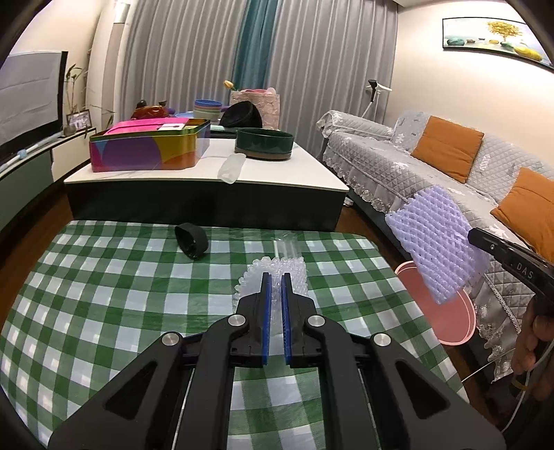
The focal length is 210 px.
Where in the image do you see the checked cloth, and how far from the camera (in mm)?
[104, 311], 194 mm

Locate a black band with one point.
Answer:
(191, 240)

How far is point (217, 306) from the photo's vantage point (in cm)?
25.1

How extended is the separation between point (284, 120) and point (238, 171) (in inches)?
76.60

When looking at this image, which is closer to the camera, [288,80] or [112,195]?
[112,195]

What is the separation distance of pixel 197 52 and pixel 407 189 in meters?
2.139

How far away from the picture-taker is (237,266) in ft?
1.054

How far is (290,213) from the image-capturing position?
39.8cm

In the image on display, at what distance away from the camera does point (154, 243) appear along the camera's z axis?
0.329m

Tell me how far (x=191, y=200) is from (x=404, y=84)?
2466 mm

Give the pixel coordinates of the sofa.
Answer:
(415, 162)

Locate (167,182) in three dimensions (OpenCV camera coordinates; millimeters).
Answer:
(-187, -75, 325)

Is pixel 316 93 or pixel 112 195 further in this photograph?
pixel 316 93

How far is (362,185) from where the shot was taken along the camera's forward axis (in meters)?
1.179

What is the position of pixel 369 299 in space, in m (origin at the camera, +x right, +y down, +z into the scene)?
(0.142, 0.114, 0.294)

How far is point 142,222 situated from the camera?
35.6 centimetres

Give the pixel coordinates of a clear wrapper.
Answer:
(287, 245)

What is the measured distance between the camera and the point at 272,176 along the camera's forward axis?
0.384 meters

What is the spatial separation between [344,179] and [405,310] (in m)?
1.238

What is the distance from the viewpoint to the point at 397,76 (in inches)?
66.26

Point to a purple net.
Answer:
(440, 242)

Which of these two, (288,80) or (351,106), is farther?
(351,106)

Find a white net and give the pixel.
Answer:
(273, 277)
